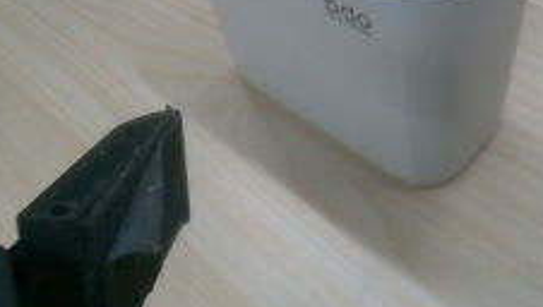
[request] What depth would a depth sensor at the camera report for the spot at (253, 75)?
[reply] 27.9 cm
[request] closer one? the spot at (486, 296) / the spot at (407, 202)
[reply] the spot at (486, 296)
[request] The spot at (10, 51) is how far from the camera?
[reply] 36.1 cm
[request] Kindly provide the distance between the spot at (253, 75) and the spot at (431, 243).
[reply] 12.6 cm
